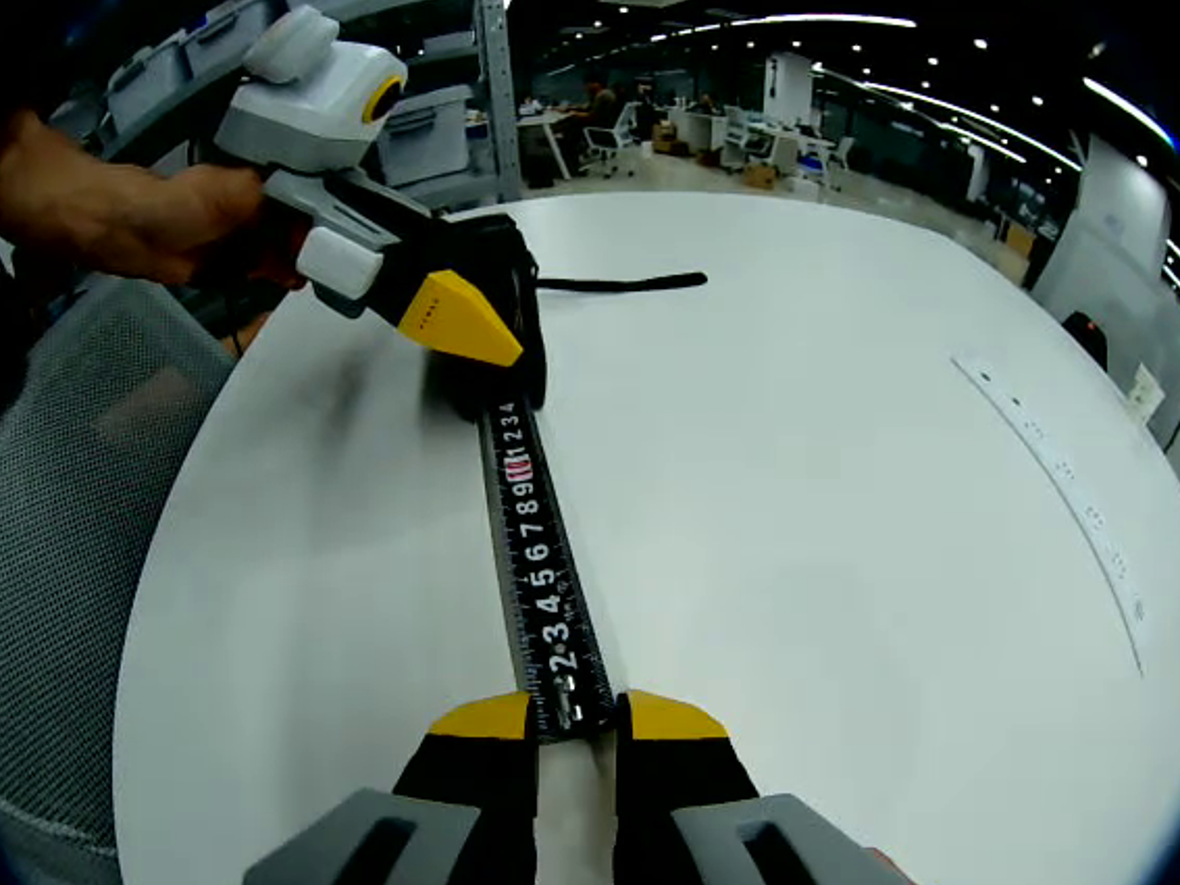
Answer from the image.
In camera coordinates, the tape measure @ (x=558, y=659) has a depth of 11.7 centimeters.
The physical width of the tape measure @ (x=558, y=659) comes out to 2.5 centimeters.
